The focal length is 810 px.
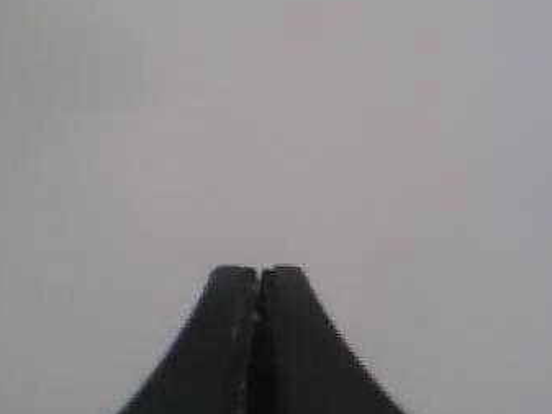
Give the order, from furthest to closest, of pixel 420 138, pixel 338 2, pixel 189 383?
pixel 420 138 → pixel 338 2 → pixel 189 383

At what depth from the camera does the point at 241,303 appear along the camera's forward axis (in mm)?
104

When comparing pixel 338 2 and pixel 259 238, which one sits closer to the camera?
pixel 338 2

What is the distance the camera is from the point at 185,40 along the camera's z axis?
12.29 inches

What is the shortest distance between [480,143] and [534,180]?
1.13 inches

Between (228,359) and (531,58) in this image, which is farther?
(531,58)

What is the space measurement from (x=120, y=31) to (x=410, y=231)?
0.478 feet

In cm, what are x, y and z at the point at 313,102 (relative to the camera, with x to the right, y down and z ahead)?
(1.5, -4.2, 32.3)

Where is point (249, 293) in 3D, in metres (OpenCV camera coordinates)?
(-0.003, 0.011, 0.107)

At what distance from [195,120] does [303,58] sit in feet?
0.165

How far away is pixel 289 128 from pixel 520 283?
12.2cm

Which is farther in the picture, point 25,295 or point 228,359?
point 25,295

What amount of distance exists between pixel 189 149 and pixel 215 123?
15 mm

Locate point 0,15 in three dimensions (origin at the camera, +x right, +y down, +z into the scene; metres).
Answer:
(-0.107, -0.074, 0.306)

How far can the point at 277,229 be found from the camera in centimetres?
34.3

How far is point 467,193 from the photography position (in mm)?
341

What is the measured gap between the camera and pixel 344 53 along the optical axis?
0.317 metres

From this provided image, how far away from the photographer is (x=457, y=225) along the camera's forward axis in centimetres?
34.6

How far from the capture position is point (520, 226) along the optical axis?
34.7 centimetres

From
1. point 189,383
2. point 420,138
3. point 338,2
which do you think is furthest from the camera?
point 420,138

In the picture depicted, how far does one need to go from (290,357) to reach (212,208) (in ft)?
0.814

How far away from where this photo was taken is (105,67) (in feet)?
1.033

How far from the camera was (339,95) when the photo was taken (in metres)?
0.323
